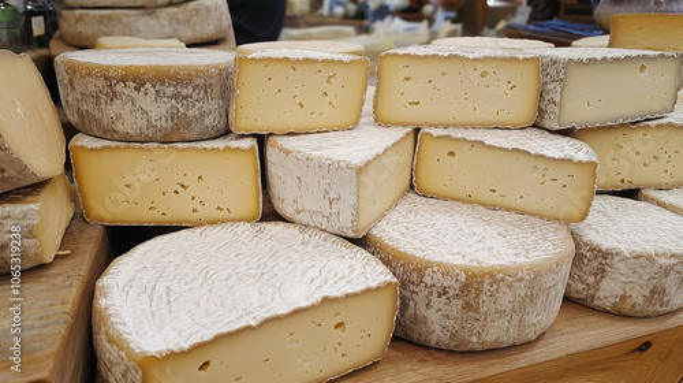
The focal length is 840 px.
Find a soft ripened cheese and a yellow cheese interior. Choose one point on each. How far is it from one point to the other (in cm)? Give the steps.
Soft ripened cheese: pixel (473, 272), depth ~ 79.0 cm
Yellow cheese interior: pixel (503, 178), depth ~ 91.8 cm
Offset in the image plane ~ 10.5 cm
Depth offset = 91.8 - 79.0 = 12.8 cm
Distance = sqrt(offset in the image plane**2 + depth offset**2) = sqrt(10.5**2 + 12.8**2) = 16.6 cm
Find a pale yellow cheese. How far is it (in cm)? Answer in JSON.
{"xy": [167, 181], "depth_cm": 86.9}
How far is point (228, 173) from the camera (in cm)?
87.7
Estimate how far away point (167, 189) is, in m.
0.87
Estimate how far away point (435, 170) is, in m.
0.95
